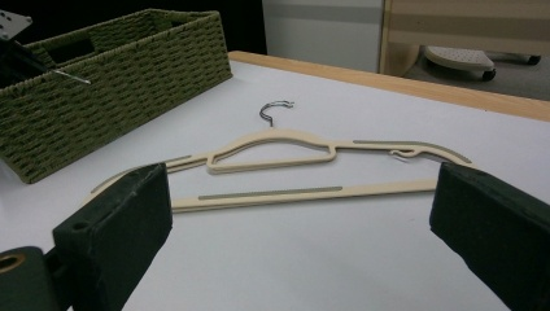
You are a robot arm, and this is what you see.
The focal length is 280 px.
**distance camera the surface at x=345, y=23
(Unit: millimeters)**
1464 millimeters

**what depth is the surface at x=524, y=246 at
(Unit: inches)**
2.5 inches

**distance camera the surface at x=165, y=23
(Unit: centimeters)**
62.3 centimeters

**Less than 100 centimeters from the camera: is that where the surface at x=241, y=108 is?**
yep

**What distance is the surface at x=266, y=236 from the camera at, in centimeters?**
25.6 centimeters

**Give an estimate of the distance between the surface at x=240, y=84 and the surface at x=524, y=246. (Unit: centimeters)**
50.9 centimeters

